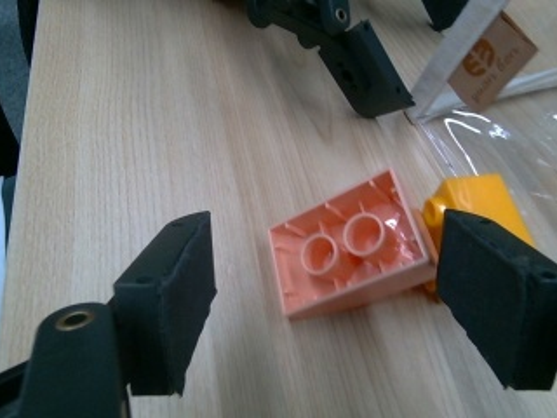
(1) how far behind the spot at (x=340, y=396), depth-wise, is the spot at (x=354, y=141)?
Solution: Roughly 49 mm.
(2) closer one? the spot at (x=176, y=28) / the yellow-orange brick at (x=476, y=201)
Solution: The yellow-orange brick at (x=476, y=201).
(3) does the spot at (x=107, y=272) sit closer to the lens than the spot at (x=218, y=58) does
Solution: Yep.
(4) Can you measure the salmon brick at (x=348, y=242) to the yellow-orange brick at (x=476, y=201)?
Solution: Roughly 41 mm.
(5) which of the spot at (x=141, y=230) and the salmon brick at (x=348, y=242) does the camera see from farther away
Solution: The spot at (x=141, y=230).
(6) Find the distance between the spot at (x=427, y=384) and the camera.
Solution: Roughly 114 mm.
